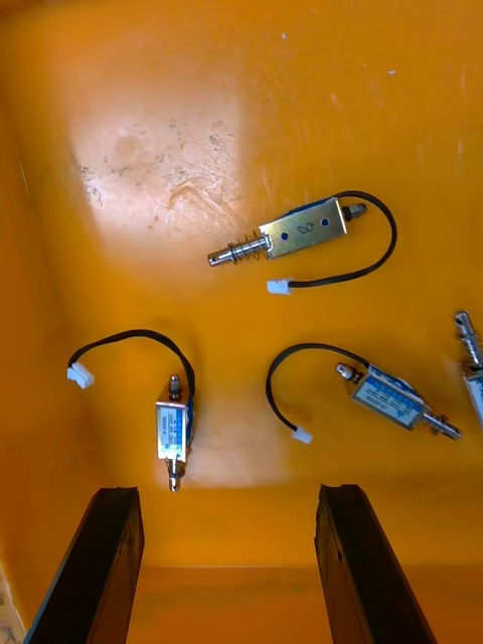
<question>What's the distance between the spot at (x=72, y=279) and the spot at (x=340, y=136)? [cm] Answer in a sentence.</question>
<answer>The estimated distance from the spot at (x=340, y=136) to the spot at (x=72, y=279) is 12.7 cm.</answer>
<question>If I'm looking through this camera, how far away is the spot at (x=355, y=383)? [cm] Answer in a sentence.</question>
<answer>Looking through the camera, the spot at (x=355, y=383) is about 16.5 cm away.</answer>
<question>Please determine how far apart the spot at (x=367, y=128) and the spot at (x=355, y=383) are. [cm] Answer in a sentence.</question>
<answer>The spot at (x=367, y=128) and the spot at (x=355, y=383) sit about 10.0 cm from each other.</answer>
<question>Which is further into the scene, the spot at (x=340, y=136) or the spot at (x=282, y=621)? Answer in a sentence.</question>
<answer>Between the spot at (x=340, y=136) and the spot at (x=282, y=621), the object deeper in the scene is the spot at (x=282, y=621).</answer>
